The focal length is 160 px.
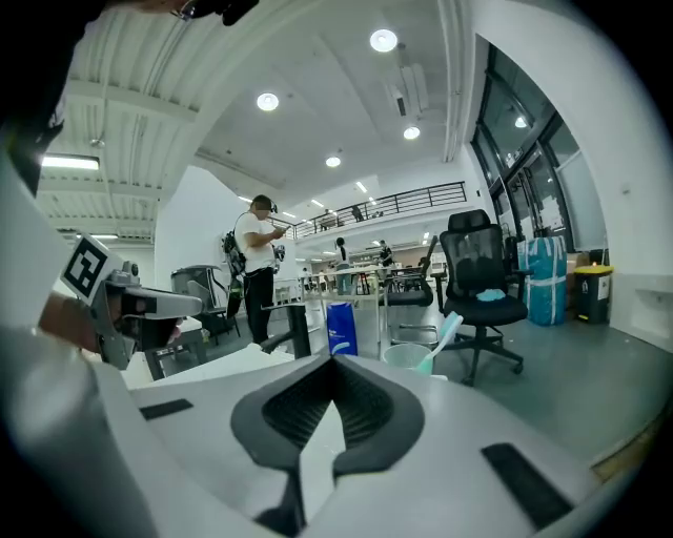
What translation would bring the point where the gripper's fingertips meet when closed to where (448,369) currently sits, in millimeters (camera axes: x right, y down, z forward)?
(747, 578, 716)

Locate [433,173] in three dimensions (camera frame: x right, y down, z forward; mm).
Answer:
(3479, -3572, 4585)

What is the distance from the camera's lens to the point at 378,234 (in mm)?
6058

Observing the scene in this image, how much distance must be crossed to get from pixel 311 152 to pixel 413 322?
6.097 meters

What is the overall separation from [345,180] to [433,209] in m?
3.699

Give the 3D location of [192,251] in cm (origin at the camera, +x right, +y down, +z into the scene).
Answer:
(-278.1, -43.1, 244.7)

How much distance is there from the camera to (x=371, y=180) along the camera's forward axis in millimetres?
5904

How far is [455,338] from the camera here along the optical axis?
1.149 metres

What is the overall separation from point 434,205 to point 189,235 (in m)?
6.733

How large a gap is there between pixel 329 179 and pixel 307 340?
7.283 m

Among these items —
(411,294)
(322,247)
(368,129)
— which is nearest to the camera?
(411,294)

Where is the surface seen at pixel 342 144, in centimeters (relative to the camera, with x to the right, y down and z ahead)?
(20.8, -445.5, 456.5)

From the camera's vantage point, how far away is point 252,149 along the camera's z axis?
14.017 ft

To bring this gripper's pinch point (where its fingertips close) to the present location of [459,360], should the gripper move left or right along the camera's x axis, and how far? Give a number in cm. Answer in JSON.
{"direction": "right", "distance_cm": 87.1}

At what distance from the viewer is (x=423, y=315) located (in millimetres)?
2071

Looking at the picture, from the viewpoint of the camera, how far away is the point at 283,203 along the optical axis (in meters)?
7.419

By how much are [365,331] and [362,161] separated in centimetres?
618.4

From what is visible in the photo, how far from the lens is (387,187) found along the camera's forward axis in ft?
18.141

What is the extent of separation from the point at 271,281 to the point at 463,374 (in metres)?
1.646

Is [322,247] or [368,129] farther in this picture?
[322,247]

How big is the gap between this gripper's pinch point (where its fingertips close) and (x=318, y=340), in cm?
171.1

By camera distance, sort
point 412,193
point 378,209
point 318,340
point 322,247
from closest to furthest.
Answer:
point 318,340 < point 412,193 < point 378,209 < point 322,247

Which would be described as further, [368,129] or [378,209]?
[378,209]

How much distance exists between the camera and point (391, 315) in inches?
90.06

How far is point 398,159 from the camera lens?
4.867m

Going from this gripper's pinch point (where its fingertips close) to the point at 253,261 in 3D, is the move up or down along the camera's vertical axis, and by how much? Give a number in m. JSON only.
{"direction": "up", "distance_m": 0.165}
